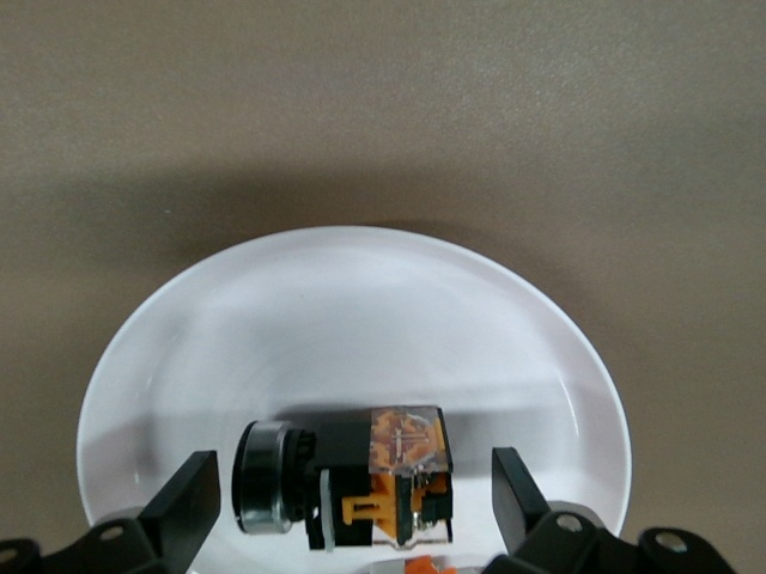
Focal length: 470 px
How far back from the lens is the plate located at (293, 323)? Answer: 15.6 centimetres
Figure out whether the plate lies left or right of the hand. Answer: left
